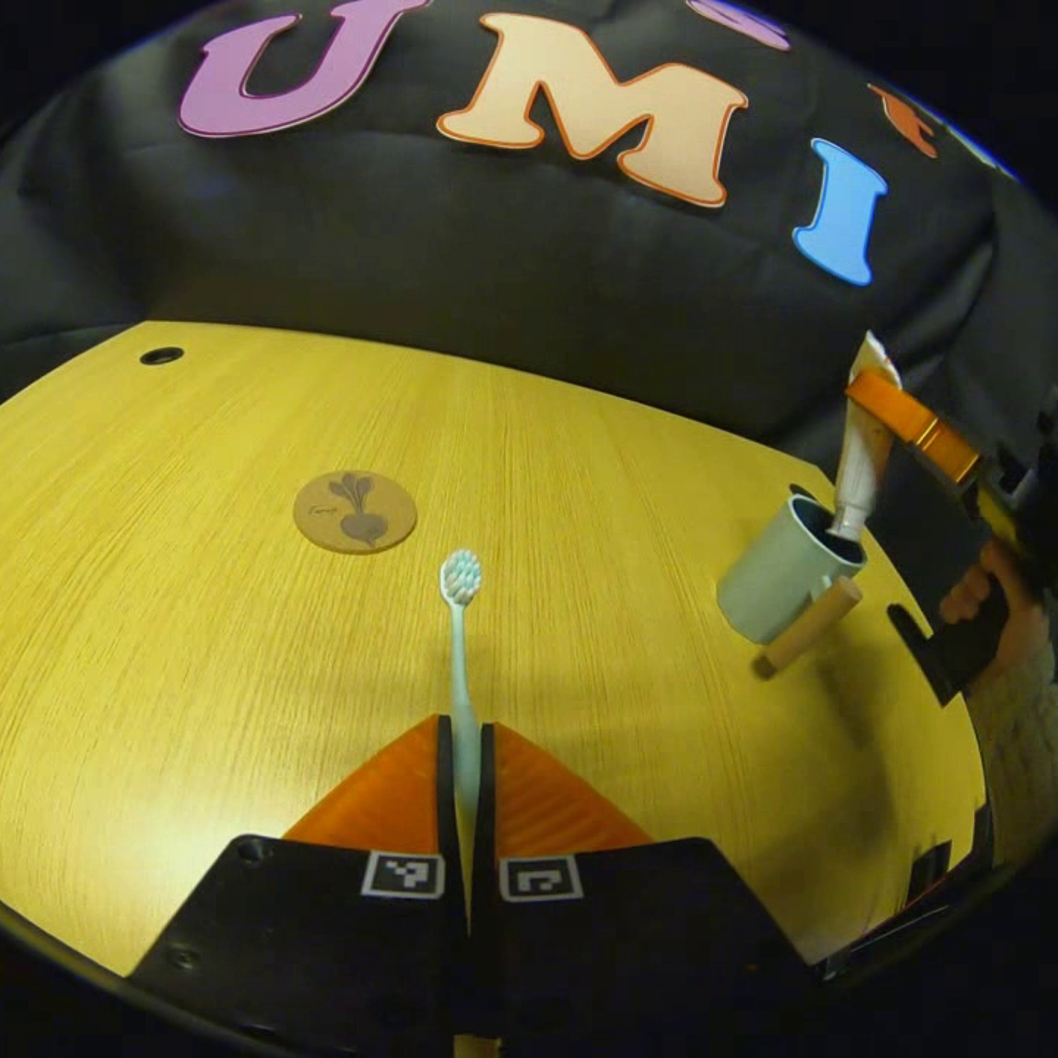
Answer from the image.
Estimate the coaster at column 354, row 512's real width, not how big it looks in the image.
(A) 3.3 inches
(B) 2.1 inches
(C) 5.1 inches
A

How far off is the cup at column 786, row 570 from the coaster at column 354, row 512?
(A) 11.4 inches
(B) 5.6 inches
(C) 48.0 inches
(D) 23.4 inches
A

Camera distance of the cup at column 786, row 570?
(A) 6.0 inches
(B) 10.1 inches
B

